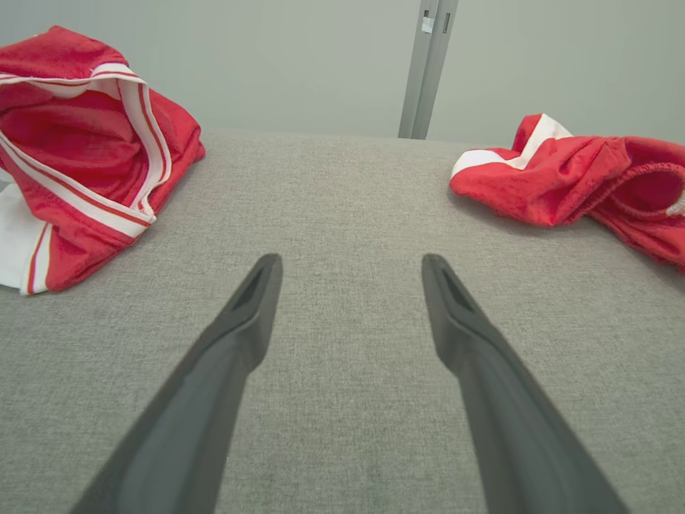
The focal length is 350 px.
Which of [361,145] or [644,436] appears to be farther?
[361,145]

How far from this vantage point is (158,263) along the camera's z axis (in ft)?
0.778

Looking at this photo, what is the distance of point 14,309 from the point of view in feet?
0.664

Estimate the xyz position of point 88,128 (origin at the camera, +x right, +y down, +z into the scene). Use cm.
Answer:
(-18.5, -9.4, 24.3)

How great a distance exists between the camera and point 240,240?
0.854ft

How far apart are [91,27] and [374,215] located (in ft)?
2.356

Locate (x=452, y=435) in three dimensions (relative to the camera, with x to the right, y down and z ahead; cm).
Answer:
(5.5, 9.0, 17.7)

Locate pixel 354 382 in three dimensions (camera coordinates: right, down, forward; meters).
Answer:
(0.006, 0.068, 0.190)

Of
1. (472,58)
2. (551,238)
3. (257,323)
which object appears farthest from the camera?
(472,58)

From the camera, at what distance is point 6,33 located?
1.998 ft

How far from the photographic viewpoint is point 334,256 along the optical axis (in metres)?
0.255

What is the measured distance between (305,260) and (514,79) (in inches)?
29.17

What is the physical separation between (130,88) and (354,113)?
0.565 m

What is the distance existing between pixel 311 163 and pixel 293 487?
0.293m

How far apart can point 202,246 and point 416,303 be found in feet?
0.516

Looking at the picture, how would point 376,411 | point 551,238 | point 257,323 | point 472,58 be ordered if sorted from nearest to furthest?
point 257,323 < point 376,411 < point 551,238 < point 472,58

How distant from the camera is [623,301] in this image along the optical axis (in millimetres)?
244

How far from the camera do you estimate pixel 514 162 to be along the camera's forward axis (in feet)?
1.132

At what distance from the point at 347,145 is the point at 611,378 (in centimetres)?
34.0

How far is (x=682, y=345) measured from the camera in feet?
0.731

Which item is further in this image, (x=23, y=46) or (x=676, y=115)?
(x=676, y=115)

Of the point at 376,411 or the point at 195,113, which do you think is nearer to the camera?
the point at 376,411

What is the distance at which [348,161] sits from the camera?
1.241 ft
